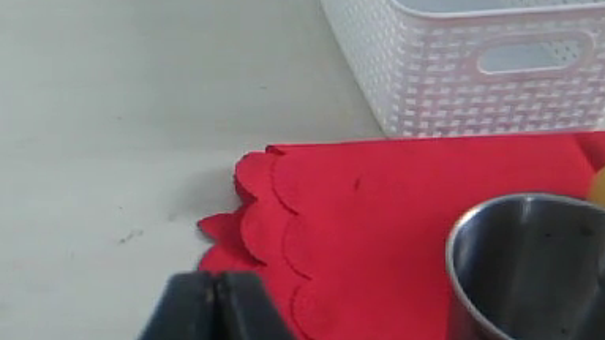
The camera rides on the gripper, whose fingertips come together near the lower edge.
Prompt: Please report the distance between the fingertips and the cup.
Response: ~22.1 centimeters

